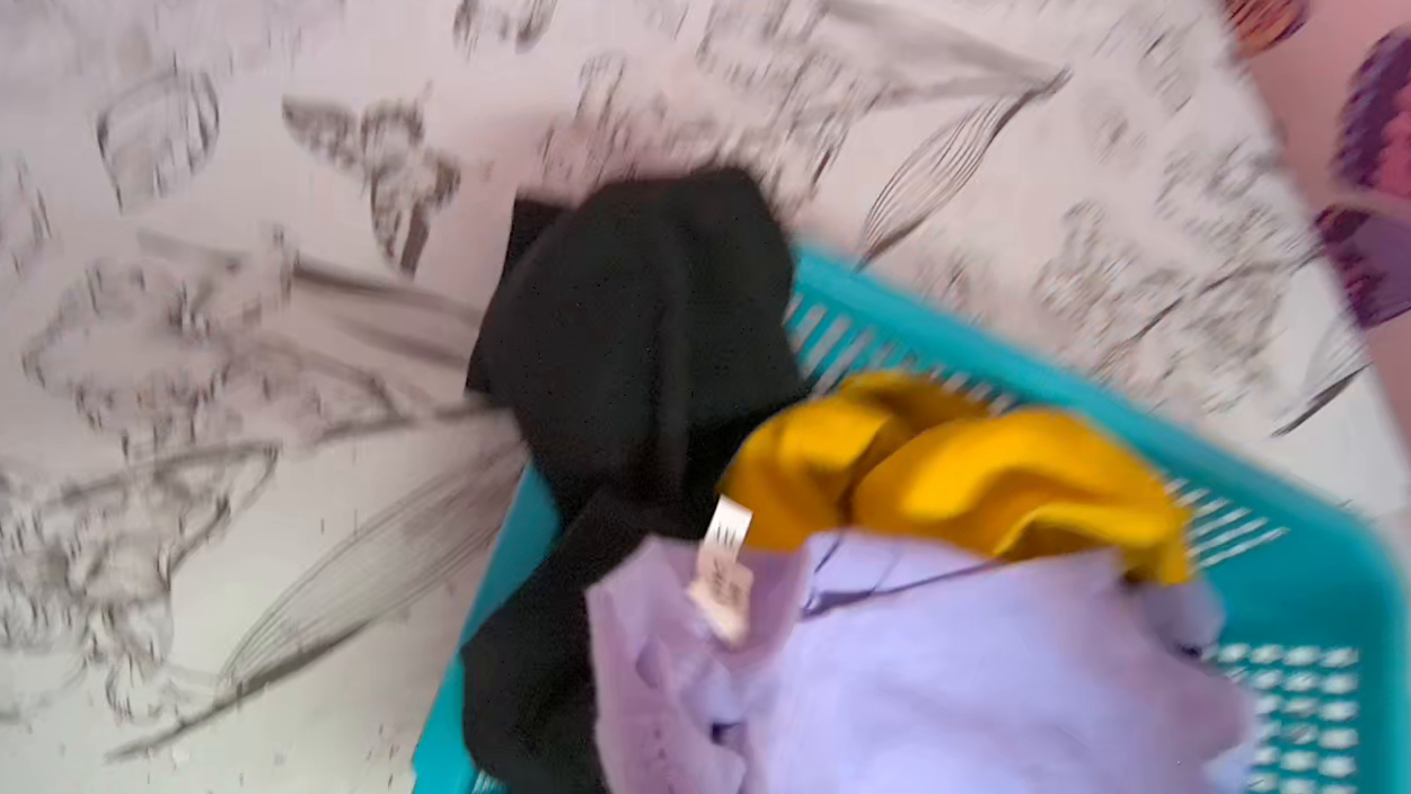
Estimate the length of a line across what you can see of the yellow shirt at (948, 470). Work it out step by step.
Physical span ≈ 15.3 cm
Opposite edges: (737, 452), (1172, 490)
Span in the image = √((1172 − 737)² + (490 − 452)²) = 437 px
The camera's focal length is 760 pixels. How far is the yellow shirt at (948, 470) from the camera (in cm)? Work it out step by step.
Depth = focal length × physical span / span in the image = 760 × 15.3 / 437 = 26.6 cm
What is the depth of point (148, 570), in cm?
29.1
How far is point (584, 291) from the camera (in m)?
0.243
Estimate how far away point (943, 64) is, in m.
0.458
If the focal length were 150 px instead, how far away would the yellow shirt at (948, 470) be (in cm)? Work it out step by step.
Depth = focal length × physical span / span in the image = 150 × 15.3 / 437 = 5.3 cm
